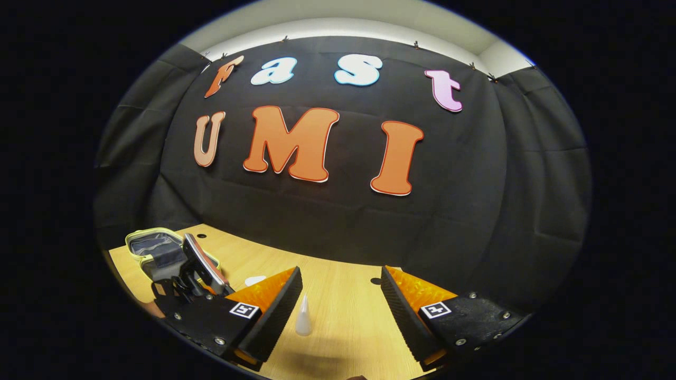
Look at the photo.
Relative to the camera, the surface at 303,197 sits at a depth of 0.59 m.
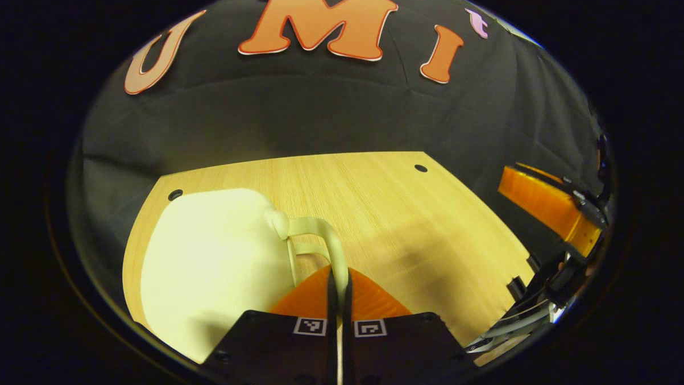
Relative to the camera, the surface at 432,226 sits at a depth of 0.41 m.
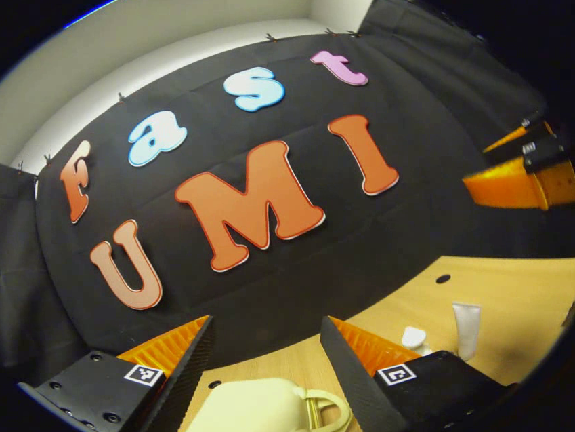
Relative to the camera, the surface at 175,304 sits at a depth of 0.60 m.
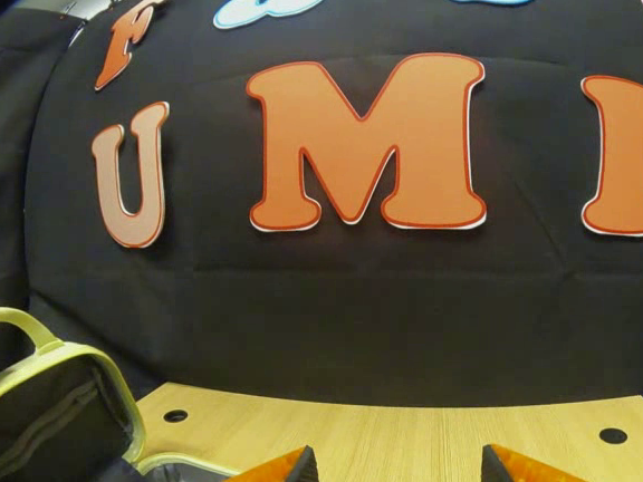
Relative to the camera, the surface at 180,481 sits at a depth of 0.36 m.
